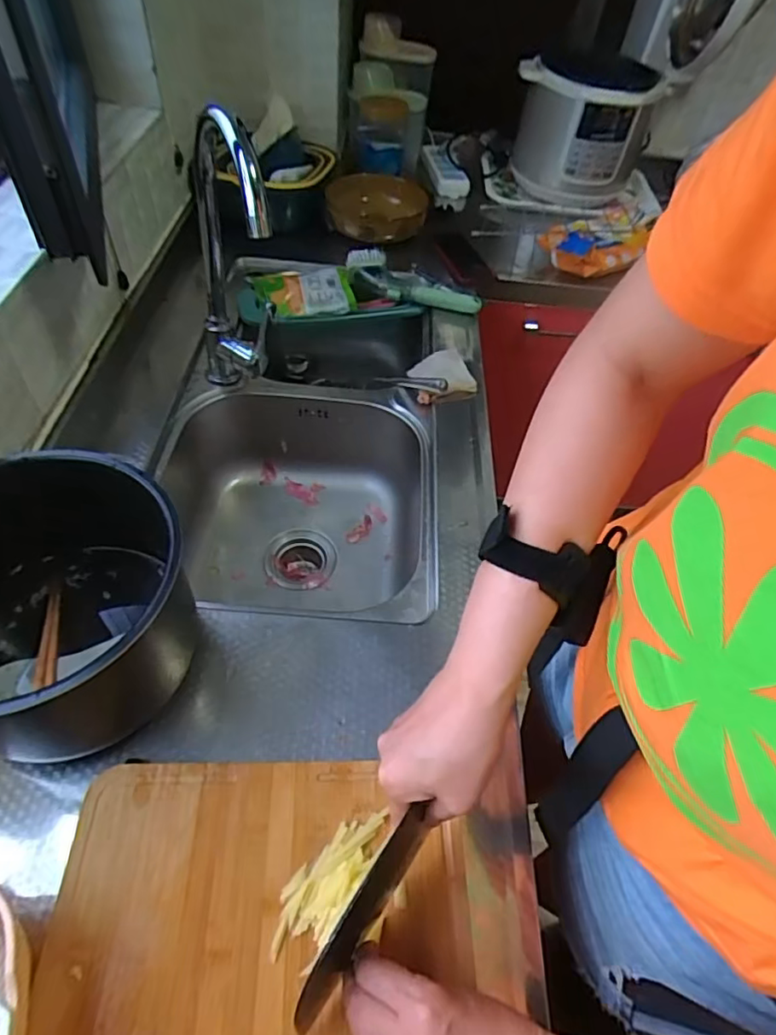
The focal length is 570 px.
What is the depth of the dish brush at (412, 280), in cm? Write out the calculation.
Opposite edges: (347, 254), (473, 315)
Physical size parallel to the image plane ≈ 24.9 cm
Size in pixels = √((473 - 347)² + (315 - 254)²) = 140 px
Distance = focal length × physical size / size in pixels = 570 × 24.9 / 140 = 101.4 cm
